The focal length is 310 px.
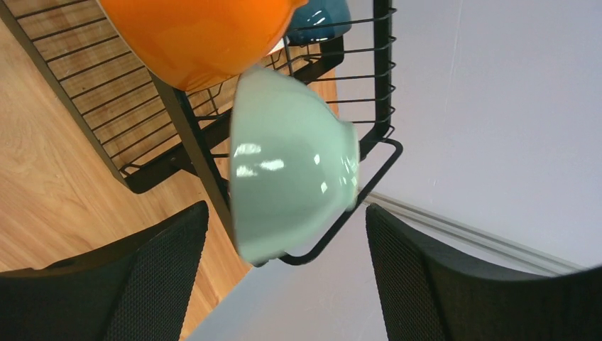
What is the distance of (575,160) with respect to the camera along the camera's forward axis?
478 millimetres

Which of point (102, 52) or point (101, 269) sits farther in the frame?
point (102, 52)

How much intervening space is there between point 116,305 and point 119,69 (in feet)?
1.09

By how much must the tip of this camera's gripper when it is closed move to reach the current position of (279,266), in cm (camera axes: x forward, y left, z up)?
(53.3, 3.6, -19.9)

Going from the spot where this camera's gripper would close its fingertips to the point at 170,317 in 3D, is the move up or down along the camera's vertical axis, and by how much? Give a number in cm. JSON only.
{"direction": "down", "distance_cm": 3.3}

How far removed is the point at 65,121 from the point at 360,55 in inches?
19.89

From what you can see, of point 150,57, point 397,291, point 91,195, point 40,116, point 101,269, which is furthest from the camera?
point 91,195

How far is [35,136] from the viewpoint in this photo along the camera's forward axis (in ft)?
0.96

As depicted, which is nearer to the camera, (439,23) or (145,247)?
(145,247)

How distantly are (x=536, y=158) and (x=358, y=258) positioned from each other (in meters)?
0.38

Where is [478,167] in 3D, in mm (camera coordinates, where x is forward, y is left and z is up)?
(583, -347, 3)

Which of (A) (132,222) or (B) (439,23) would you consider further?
(B) (439,23)

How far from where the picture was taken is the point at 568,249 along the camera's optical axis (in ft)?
1.86

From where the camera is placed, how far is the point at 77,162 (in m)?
0.33

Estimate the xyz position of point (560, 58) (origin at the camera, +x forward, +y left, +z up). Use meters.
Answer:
(0.419, -0.363, 0.152)

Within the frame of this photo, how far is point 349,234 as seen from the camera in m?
0.73

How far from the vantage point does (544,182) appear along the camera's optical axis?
52.5 centimetres

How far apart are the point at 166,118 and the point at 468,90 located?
1.581ft

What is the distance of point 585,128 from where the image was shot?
447mm

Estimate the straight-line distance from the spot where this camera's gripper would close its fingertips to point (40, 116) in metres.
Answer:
0.29

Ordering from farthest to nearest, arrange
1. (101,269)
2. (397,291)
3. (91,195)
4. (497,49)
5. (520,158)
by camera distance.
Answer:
(520,158) > (497,49) > (91,195) > (397,291) > (101,269)

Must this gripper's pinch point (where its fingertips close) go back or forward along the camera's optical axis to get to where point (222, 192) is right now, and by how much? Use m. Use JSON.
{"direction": "forward", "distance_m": 0.024}

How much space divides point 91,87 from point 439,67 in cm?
51.3

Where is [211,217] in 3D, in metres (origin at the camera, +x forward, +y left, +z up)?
(0.506, 0.143, -0.081)

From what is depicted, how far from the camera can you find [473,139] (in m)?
0.56

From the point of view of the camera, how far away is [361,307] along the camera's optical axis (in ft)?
1.93

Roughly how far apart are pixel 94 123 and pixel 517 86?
58.3cm
